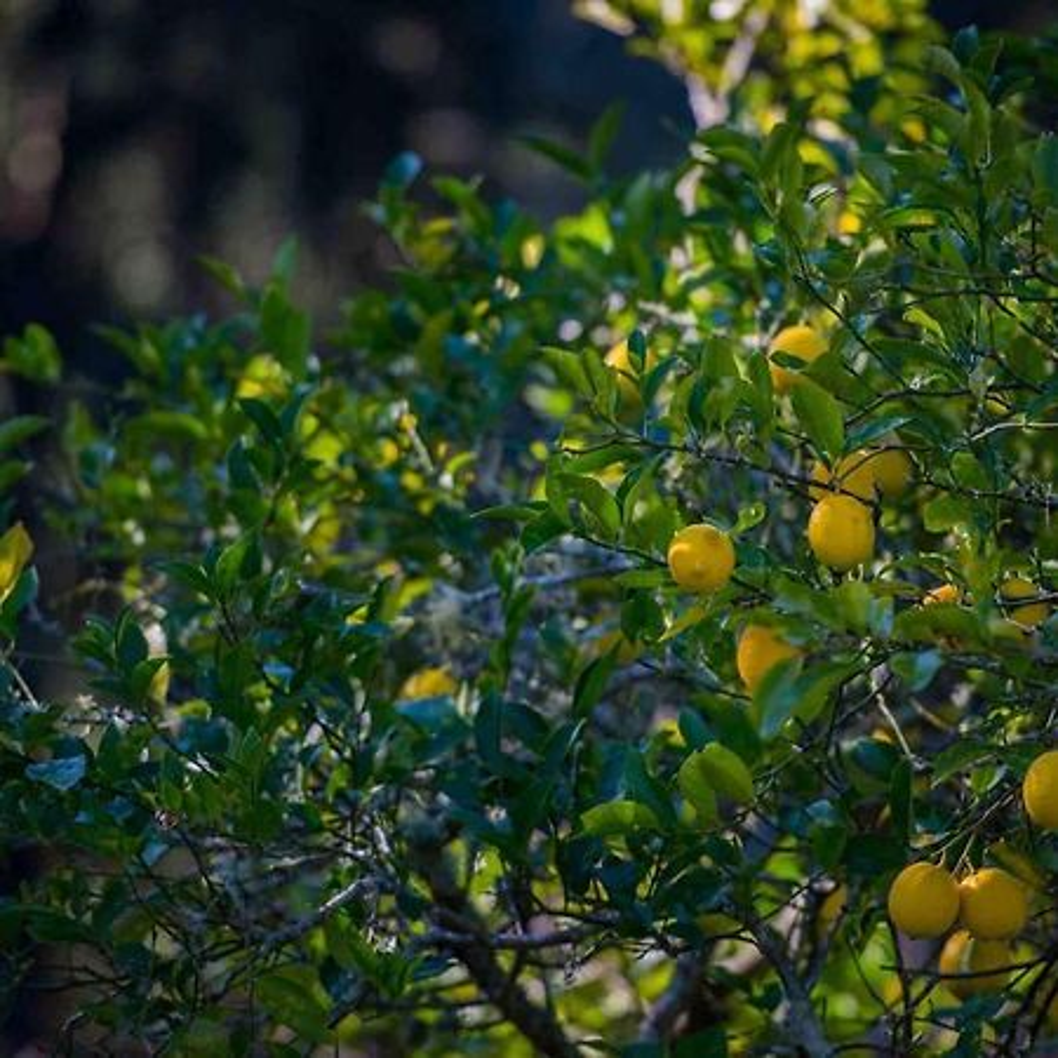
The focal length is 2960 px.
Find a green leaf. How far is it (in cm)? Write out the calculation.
Pixel: (819, 417)
Opposite edges: (800, 379), (838, 457)
Apparent size = sqrt((838 - 800)^2 + (457 - 379)^2) = 87 px
Physical size: about 8.0 cm
Depth = focal length * physical size / apparent size = 2960 * 8.0 / 87 = 272.2 cm
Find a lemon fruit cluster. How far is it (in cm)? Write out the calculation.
Pixel: (967, 911)
Opposite edges: (901, 871), (1012, 962)
Apparent size = sqrt((1012 - 901)^2 + (962 - 871)^2) = 144 px
Physical size: about 13.6 cm
Depth = focal length * physical size / apparent size = 2960 * 13.6 / 144 = 279.6 cm
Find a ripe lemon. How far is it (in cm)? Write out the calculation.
Pixel: (840, 532)
Opposite edges: (831, 497), (852, 565)
Apparent size = sqrt((852 - 831)^2 + (565 - 497)^2) = 71 px
Physical size: about 6.5 cm
Depth = focal length * physical size / apparent size = 2960 * 6.5 / 71 = 271.0 cm
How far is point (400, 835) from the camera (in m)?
3.30
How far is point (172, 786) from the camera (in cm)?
299.6
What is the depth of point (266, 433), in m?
3.50
